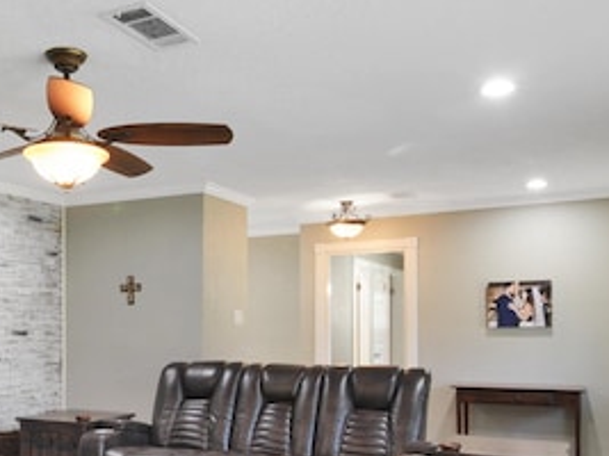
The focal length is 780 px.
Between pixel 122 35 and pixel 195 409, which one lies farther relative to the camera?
pixel 195 409

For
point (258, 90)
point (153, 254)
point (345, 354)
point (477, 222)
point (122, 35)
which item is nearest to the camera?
point (122, 35)

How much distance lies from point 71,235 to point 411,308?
132 inches

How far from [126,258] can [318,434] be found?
253 centimetres

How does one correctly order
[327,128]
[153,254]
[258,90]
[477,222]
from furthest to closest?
[477,222] > [153,254] > [327,128] > [258,90]

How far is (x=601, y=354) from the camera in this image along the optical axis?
7.19m

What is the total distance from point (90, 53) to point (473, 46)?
1608mm

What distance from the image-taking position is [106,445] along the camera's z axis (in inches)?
195

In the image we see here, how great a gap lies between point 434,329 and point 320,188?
1.94 m

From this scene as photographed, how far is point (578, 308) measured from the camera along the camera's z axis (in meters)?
7.29

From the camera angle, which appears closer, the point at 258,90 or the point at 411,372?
the point at 258,90

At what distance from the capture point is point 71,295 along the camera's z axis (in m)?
6.77

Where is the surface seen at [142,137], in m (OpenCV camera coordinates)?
(-0.68, -0.38, 3.23)

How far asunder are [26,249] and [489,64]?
4238 mm

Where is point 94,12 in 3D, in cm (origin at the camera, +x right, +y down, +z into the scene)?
(-78, -80, 283)

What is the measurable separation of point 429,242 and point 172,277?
2.70 meters

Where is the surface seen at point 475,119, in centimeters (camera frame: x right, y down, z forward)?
(94, -61, 467)

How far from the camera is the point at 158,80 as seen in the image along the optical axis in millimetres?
3672

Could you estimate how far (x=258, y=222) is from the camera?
906 centimetres

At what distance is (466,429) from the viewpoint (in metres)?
7.40

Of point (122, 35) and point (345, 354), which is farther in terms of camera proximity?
point (345, 354)

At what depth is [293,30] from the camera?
10.3ft

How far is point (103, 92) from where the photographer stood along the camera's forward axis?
380cm
